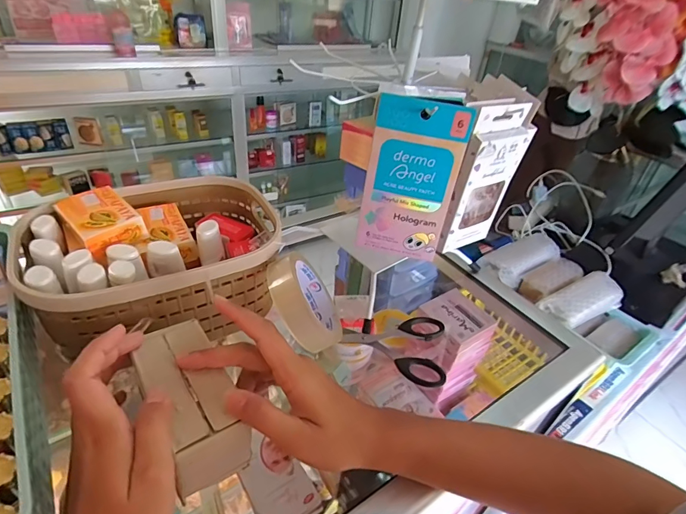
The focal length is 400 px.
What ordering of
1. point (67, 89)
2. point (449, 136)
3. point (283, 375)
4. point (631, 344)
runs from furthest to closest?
point (67, 89)
point (631, 344)
point (449, 136)
point (283, 375)

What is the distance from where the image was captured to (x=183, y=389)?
0.886ft

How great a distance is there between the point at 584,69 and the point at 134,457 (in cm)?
119.7

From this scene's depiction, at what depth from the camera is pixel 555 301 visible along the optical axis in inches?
26.68

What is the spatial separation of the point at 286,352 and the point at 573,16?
1113 millimetres

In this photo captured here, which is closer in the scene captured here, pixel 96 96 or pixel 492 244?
pixel 492 244

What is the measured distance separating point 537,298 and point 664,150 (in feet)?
2.067

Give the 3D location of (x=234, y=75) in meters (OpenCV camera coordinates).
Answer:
(-0.424, -0.712, 1.570)

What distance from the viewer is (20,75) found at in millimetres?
1340

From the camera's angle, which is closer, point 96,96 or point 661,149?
point 661,149

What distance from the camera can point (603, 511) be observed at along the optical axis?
0.948 feet

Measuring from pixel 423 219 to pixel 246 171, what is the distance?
1.542 m

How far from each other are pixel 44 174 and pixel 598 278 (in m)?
1.795

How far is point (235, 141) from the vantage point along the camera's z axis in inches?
67.30

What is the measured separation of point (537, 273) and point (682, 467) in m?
1.266

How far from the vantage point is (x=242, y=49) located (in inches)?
66.51

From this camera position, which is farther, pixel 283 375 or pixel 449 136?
pixel 449 136

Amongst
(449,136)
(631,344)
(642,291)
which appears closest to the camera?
(449,136)

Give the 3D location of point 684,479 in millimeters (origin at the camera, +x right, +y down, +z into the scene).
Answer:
(1189, 776, 1385)

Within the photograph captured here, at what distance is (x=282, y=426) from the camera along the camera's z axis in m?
0.252

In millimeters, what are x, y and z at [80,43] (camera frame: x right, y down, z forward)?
(-892, -728, 1362)

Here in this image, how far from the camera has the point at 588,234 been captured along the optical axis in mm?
948

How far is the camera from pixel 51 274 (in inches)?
12.27
